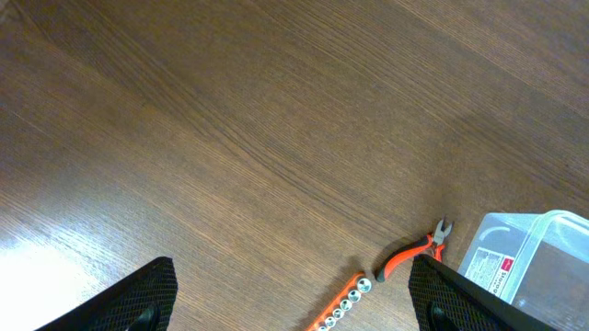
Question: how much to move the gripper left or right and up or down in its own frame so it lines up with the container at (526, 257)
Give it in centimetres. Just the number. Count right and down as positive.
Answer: 21.0, 12.0

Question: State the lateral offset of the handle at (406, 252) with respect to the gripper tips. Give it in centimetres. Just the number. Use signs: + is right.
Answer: 13.1

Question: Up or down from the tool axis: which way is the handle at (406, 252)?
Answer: down

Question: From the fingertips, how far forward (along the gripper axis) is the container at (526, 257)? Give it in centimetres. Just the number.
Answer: 13.4

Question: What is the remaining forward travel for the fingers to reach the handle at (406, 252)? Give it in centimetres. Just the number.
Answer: 20.2

